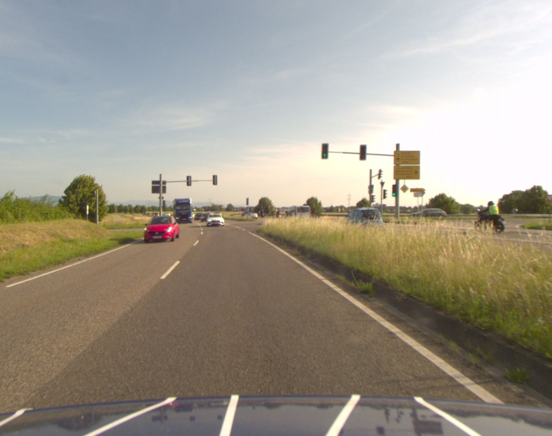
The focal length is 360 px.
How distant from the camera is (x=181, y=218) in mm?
52975

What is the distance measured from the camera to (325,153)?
111 feet

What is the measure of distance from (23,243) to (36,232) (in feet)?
7.38

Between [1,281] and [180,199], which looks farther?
[180,199]

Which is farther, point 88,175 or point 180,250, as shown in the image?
point 88,175

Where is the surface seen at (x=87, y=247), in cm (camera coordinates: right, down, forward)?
(-890, 139, 1587)

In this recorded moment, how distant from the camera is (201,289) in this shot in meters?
7.79

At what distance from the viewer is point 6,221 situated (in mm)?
16174

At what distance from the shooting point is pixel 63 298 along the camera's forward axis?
7.02m

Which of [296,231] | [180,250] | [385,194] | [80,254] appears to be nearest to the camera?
[80,254]

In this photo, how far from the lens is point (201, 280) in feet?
28.8

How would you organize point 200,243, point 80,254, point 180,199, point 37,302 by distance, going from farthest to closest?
point 180,199 → point 200,243 → point 80,254 → point 37,302

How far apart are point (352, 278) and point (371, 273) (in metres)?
0.50

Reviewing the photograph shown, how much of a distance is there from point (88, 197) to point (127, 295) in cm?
4133

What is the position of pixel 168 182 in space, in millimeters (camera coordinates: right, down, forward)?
(-15201, -5031, 48481)

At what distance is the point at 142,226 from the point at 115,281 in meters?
35.1

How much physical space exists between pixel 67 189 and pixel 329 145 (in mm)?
33642

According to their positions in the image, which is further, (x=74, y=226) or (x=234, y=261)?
(x=74, y=226)

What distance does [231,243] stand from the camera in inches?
732

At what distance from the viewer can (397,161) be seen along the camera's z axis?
114 ft

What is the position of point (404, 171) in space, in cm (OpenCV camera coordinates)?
(1169, -435, 3486)

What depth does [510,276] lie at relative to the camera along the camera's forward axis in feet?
21.6

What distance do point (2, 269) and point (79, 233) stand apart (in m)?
9.56
